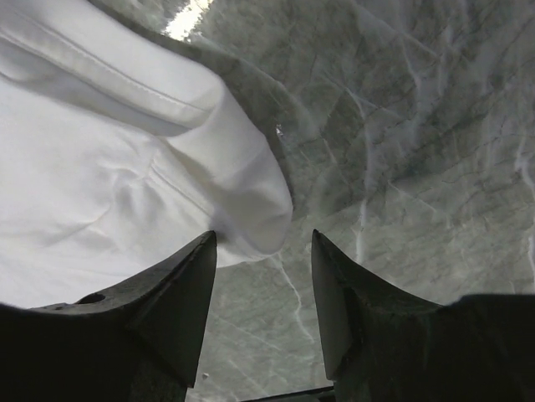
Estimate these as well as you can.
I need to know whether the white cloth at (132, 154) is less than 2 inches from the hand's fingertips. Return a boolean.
False

